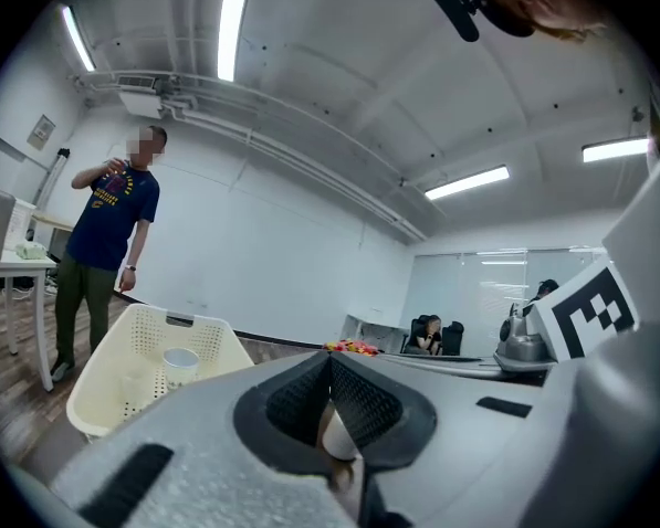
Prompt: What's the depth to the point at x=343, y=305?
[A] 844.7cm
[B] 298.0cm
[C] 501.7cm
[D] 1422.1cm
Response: B

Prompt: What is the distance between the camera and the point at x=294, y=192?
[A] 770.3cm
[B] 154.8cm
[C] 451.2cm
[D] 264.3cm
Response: D

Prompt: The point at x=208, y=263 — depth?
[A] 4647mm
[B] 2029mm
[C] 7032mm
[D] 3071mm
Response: B

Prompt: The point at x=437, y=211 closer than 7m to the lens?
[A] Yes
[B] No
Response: A

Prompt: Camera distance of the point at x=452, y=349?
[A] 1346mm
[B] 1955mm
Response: B

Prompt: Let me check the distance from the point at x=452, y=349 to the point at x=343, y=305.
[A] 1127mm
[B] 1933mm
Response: B

